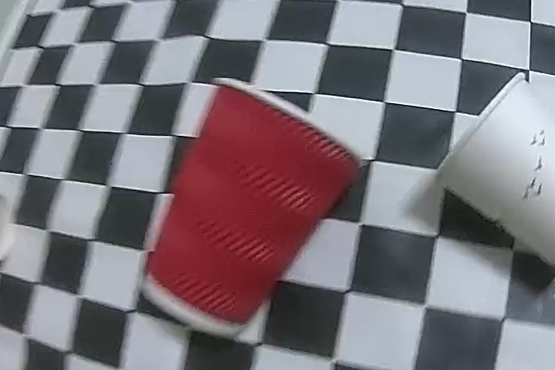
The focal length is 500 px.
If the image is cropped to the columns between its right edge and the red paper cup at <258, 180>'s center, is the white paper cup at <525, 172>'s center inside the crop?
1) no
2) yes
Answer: 2) yes
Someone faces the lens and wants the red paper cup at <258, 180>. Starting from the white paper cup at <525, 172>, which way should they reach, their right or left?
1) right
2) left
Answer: 1) right
